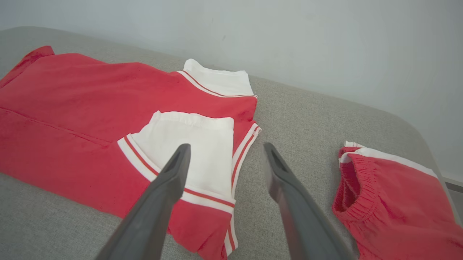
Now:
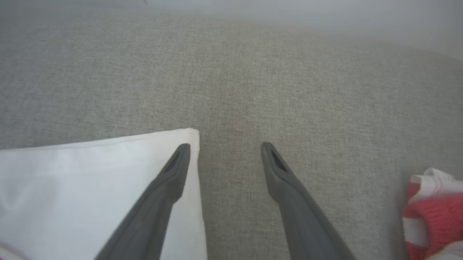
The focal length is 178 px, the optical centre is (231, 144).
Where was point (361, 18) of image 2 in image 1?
[336, 91]
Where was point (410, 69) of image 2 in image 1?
[353, 109]
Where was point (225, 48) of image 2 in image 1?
[259, 84]
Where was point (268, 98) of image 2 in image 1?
[277, 104]
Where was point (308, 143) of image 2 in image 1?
[294, 122]
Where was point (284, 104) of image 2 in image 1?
[284, 107]
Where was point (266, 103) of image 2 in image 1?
[275, 105]
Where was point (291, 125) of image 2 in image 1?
[286, 115]
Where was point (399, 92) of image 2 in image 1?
[344, 115]
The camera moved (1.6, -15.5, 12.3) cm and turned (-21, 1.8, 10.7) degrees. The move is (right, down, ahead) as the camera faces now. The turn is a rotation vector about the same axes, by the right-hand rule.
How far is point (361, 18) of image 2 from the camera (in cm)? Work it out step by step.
Same point in image 1: (336, 91)
Lens distortion: too large to triangulate
Depth by eye ~ 27.8 cm
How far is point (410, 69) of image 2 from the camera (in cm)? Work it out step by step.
Same point in image 1: (353, 109)
Lens distortion: too large to triangulate
Depth by eye ~ 17.8 cm
